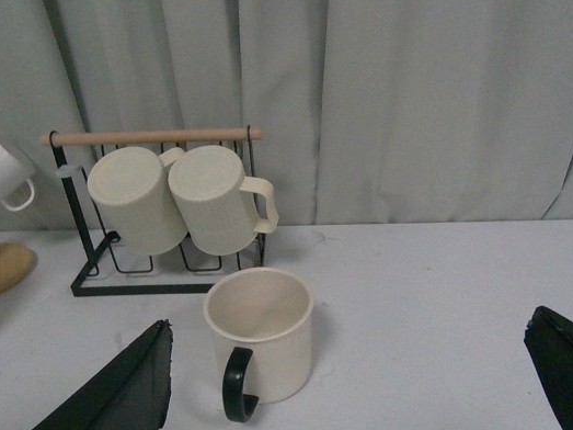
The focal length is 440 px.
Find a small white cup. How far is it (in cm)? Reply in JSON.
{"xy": [128, 189], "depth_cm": 41.5}
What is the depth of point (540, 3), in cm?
47.1
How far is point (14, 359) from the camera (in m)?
0.440
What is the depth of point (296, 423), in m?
0.371
